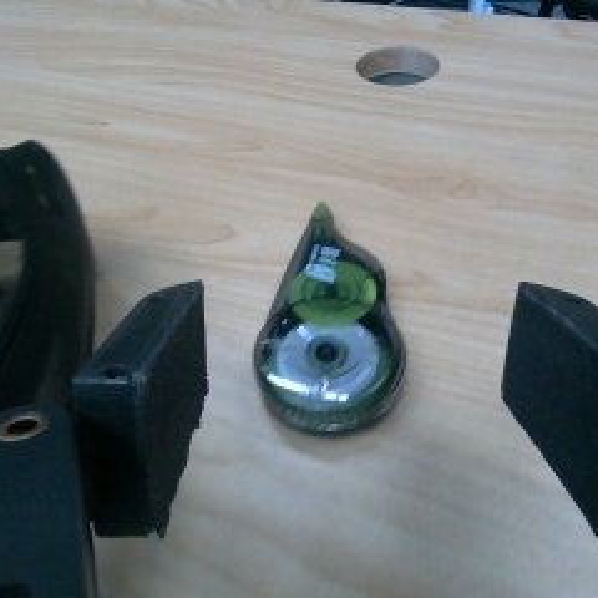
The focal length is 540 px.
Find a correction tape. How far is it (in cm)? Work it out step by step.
Location: (327, 355)
Edge pixels: (276, 301), (404, 356)
Size in the image = √((404 − 276)² + (356 − 301)²) = 139 px
Real size ≈ 4.9 cm
Depth = focal length × real size / size in the image = 540 × 4.9 / 139 = 19.0 cm
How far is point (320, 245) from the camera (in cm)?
20.8
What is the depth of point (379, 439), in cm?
16.8
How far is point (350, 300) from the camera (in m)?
0.187
